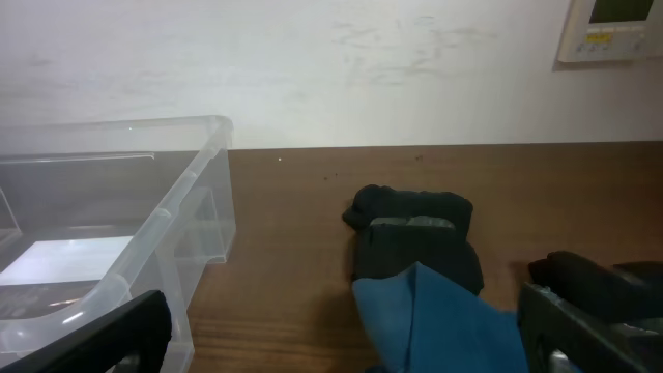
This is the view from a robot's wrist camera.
**Which is closest to the camera between the surface at (37, 148) and the surface at (441, 114)?**
Closer: the surface at (37, 148)

**Say the depth of the surface at (637, 189). (in mm)**
Its depth is about 463 mm.

**Relative to the camera, is the surface at (494, 46) nearer than the surface at (261, 271)? True or false?**
False

**Estimate, in the real 3D scene, the distance from the surface at (37, 148) to the surface at (494, 46). (in mm)**
Approximately 648 mm.

**The surface at (90, 148) or the surface at (79, 85): which one is farther away from the camera?**
I'd go with the surface at (79, 85).

